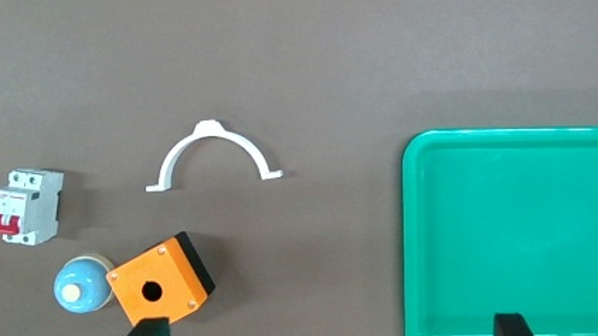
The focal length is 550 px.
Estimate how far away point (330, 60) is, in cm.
61.4
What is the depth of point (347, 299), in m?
0.62
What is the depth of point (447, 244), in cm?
61.8
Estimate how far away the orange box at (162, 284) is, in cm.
57.2
